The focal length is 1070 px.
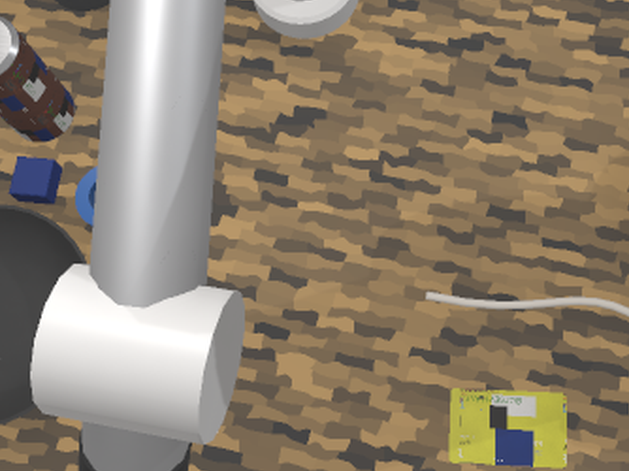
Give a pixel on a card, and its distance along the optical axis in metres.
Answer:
[507, 428], 0.796 metres

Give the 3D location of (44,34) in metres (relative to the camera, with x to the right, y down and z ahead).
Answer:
(-0.232, -0.173, 0.928)

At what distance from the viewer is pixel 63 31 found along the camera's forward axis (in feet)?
3.042

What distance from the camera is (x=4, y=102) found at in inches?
32.08

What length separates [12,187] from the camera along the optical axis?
867 millimetres

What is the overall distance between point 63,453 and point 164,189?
411mm

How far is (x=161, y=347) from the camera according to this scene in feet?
1.542

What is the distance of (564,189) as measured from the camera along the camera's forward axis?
0.840m

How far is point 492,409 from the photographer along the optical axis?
0.801 meters

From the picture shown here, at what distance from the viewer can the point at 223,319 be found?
483 millimetres

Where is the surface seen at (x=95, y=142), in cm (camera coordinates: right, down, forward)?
(-18.0, -7.8, 89.6)

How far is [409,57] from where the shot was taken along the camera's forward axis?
88.5cm
